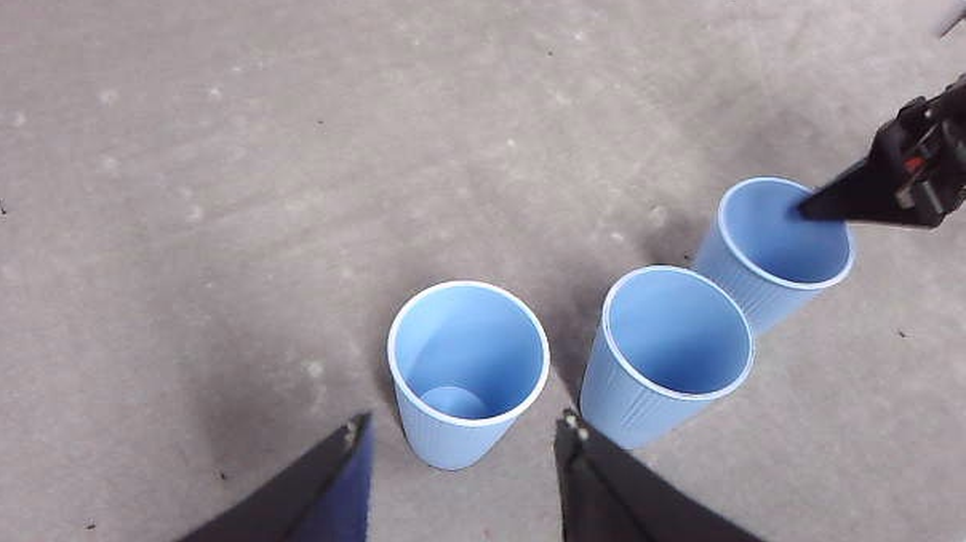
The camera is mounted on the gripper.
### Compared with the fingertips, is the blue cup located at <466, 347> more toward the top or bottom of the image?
top

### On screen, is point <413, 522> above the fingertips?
no

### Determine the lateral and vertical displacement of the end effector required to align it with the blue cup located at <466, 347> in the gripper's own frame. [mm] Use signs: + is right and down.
(-1, 117)

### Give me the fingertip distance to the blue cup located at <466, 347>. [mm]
317

